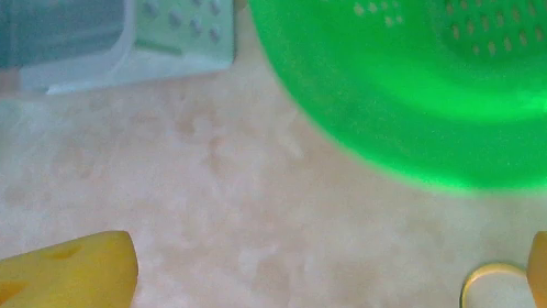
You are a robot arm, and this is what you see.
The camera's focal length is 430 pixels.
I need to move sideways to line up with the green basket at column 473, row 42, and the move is 6.4 cm to the right.
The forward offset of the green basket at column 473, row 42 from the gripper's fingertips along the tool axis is 11.3 cm.
